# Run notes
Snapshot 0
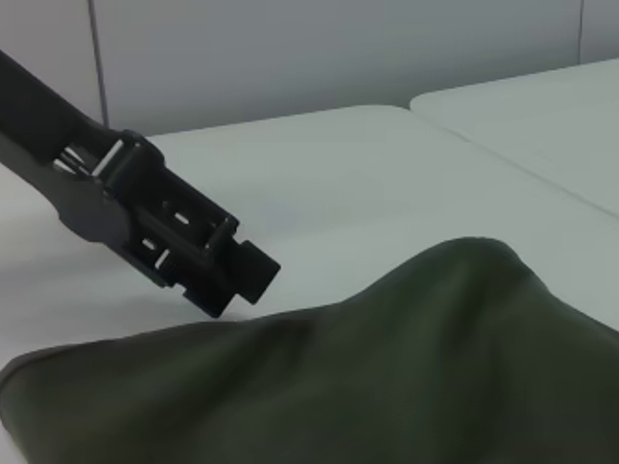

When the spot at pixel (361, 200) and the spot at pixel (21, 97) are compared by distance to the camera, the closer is the spot at pixel (21, 97).
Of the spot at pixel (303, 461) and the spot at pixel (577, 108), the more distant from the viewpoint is the spot at pixel (577, 108).
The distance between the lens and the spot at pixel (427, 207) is 0.64m.
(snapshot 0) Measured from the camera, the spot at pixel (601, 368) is 0.45m away.
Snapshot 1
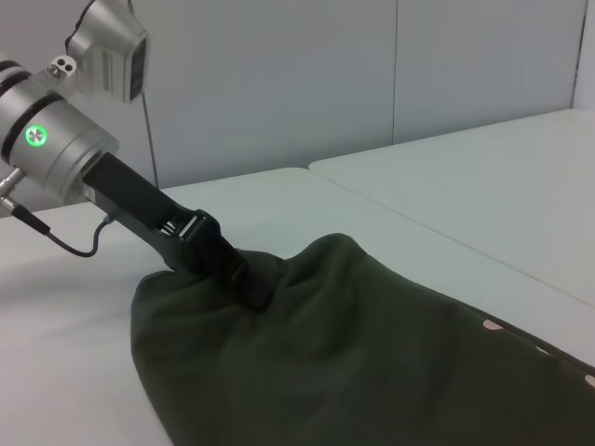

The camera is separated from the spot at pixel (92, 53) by 0.48m.
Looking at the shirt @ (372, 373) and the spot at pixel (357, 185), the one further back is the spot at pixel (357, 185).
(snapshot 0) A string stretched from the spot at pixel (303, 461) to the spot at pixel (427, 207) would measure 0.27m.
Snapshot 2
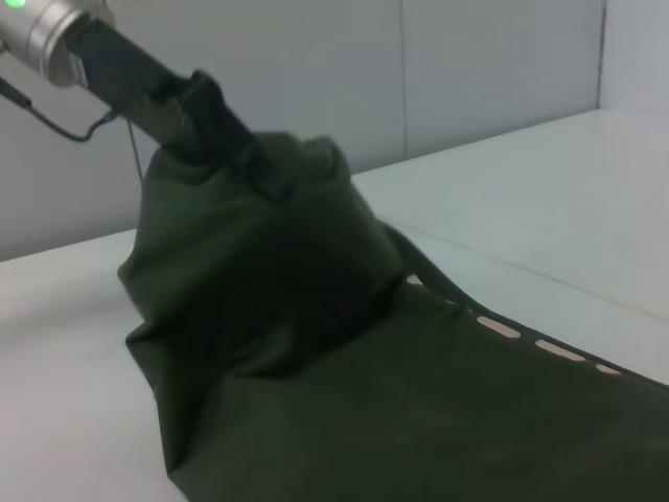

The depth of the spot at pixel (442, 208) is 0.72m.
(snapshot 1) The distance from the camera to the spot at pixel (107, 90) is 0.51m.
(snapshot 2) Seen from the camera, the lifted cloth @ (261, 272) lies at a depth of 0.44m.
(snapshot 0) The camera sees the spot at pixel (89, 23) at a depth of 0.75m.
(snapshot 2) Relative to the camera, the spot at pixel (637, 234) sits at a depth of 0.59m.
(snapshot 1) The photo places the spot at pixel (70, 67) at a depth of 0.47m.
